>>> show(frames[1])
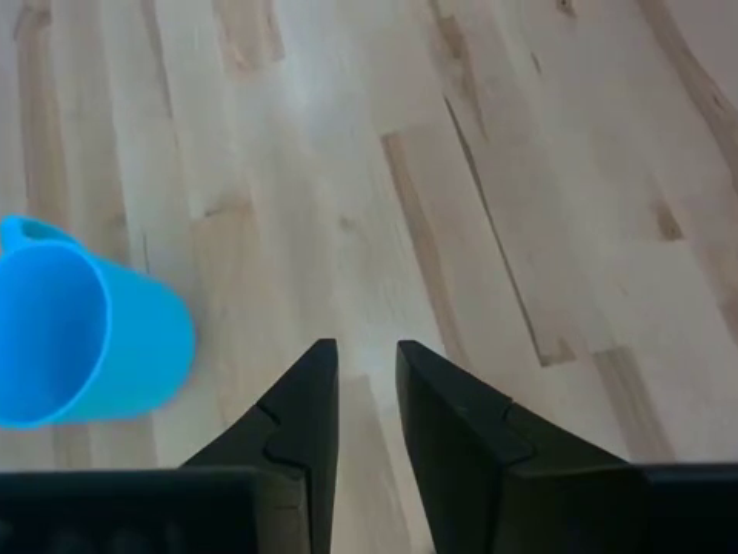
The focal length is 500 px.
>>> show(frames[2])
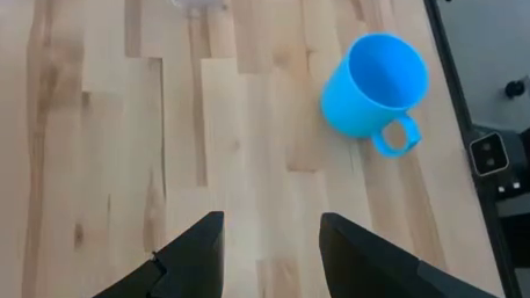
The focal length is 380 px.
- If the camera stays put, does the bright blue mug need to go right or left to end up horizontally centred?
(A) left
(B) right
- (A) left
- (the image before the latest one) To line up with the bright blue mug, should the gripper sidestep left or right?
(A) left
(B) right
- (A) left
